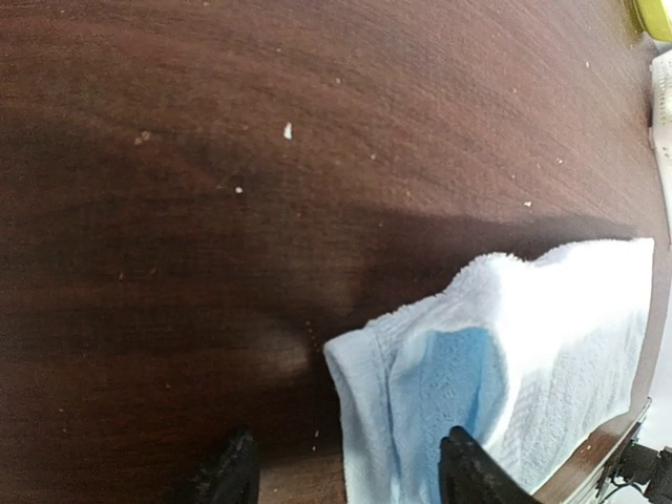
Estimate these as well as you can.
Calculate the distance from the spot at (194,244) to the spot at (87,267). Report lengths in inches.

about 1.1 inches

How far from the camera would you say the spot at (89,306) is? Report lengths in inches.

about 2.8 inches

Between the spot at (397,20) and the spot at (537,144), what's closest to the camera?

the spot at (397,20)

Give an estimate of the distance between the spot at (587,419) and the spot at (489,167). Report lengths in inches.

about 7.9 inches

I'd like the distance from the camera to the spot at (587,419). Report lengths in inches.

about 7.7 inches

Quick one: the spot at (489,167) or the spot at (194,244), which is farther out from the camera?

the spot at (489,167)

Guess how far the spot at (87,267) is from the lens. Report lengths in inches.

about 2.8 inches

